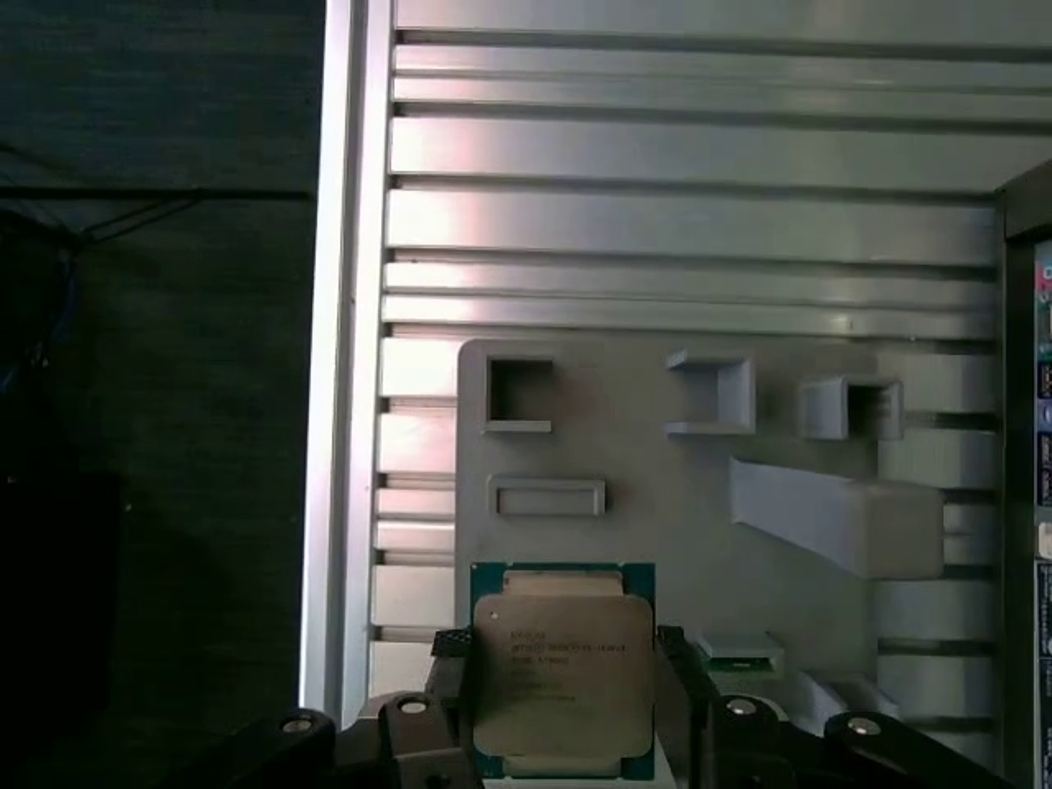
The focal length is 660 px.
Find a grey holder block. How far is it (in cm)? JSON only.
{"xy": [878, 530], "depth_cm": 19.6}
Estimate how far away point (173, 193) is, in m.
1.066
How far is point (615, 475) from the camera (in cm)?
33.6
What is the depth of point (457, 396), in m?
0.340
